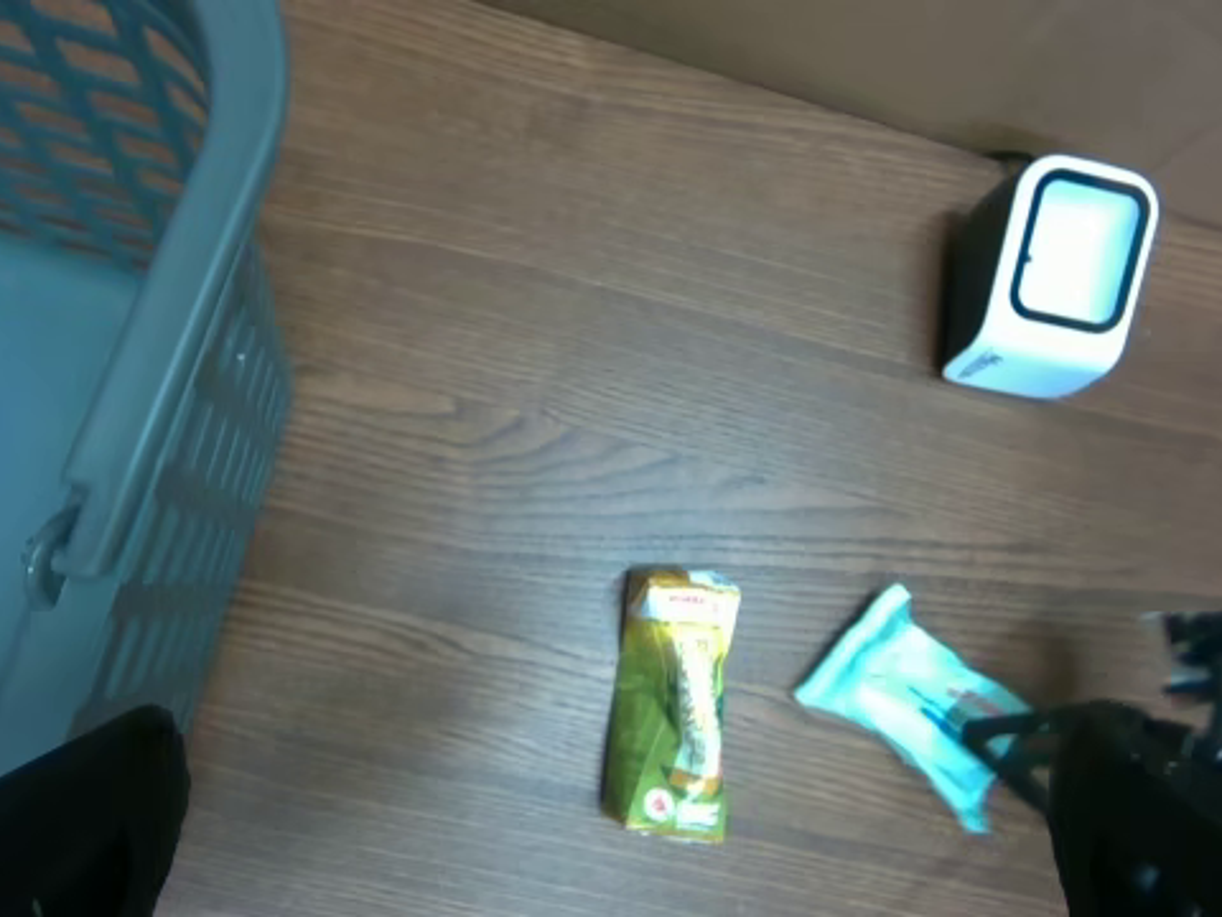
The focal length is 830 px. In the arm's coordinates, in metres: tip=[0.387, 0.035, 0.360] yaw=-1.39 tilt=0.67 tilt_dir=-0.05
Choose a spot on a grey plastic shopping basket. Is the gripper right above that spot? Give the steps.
Grey plastic shopping basket: pixel (36, 373)
Going straight down, the gripper lands at: (475, 650)
Offset right in the image: about -0.232 m
Offset up in the image: about 0.137 m
Image right, in the arm's axes = (cos(yaw), sin(yaw)) = (cos(-1.39), sin(-1.39)) = (0.180, -0.984)
Image up, in the arm's axes = (-sin(yaw), cos(yaw)) = (0.984, 0.180)
Move = offset right * image right + offset up * image up = -0.232 * (0.180, -0.984) + 0.137 * (0.984, 0.180) = (0.093, 0.253) m
New position = tip + move = (0.387, 0.035) + (0.093, 0.253) = (0.480, 0.288) m
Length of the move = sqrt(0.093^2 + 0.253^2) = 0.270 m
Lined up (within 0.02 m)? 0.270 >= 0.02, so no
